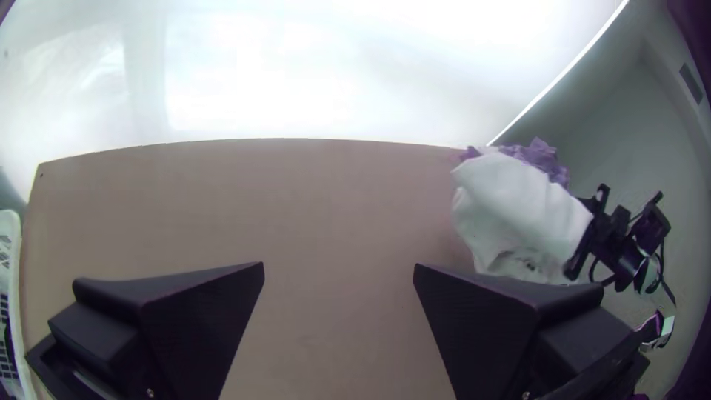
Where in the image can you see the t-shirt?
[518,210]

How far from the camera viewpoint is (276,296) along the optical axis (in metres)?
0.294

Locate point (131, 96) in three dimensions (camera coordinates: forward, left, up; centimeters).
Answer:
(38.3, 44.9, 23.6)

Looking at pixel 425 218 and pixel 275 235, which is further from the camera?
pixel 425 218

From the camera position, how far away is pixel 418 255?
16.27 inches

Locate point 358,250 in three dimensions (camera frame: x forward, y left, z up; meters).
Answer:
(0.373, -0.032, -0.068)

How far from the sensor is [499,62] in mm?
628

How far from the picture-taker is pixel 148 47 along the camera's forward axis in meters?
0.322

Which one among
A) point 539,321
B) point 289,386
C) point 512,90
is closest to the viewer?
point 539,321

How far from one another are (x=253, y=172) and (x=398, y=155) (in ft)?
1.006

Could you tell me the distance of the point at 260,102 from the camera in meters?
0.563

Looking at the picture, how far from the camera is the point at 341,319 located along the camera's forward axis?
310mm

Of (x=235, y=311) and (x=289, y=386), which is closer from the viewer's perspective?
(x=235, y=311)

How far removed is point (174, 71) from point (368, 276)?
0.542m

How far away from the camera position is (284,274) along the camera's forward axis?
0.313m

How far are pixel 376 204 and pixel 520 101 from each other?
904mm

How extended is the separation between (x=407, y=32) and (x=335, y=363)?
2.313ft

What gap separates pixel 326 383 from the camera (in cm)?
25.7
